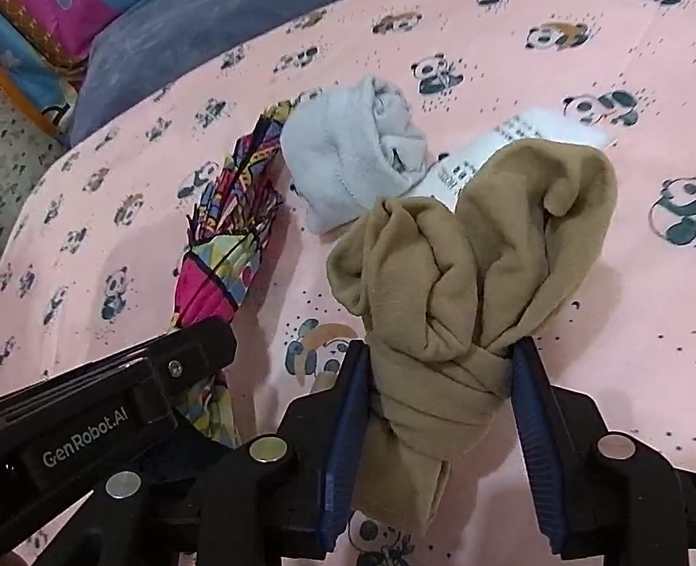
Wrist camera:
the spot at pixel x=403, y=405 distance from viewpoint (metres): 0.115
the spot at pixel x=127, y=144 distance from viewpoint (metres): 0.403
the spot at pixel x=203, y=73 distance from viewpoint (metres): 0.401
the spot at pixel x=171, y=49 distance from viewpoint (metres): 0.515
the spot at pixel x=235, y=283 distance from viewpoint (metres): 0.190
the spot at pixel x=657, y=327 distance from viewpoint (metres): 0.138
